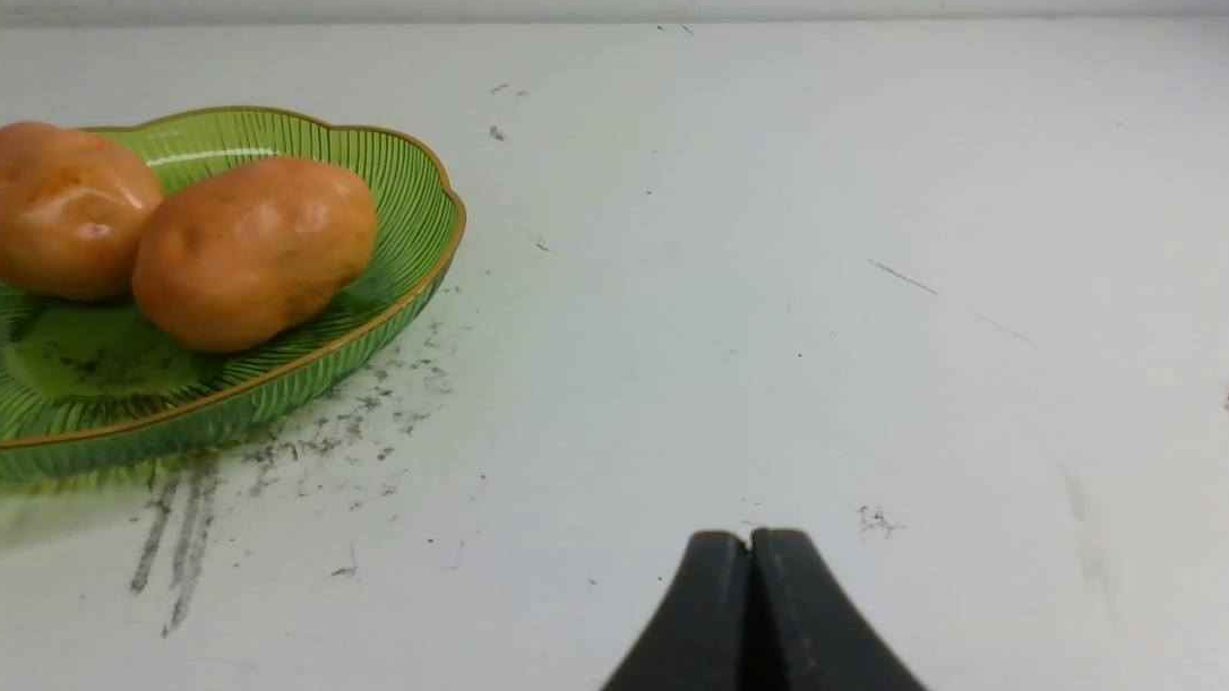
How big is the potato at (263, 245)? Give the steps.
Physical size: about 9.3 cm
Edge pixels: (141, 307), (370, 192)
Size in pixels = sqrt((370 - 141)^2 + (307 - 192)^2) = 256 px
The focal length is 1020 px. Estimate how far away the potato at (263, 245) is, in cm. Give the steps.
Depth = focal length * physical size / size in pixels = 1020 * 9.3 / 256 = 37.1 cm
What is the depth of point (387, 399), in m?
0.376
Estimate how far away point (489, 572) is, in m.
0.307
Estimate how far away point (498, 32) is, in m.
0.711
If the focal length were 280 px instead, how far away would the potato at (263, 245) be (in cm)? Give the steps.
Depth = focal length * physical size / size in pixels = 280 * 9.3 / 256 = 10.2 cm
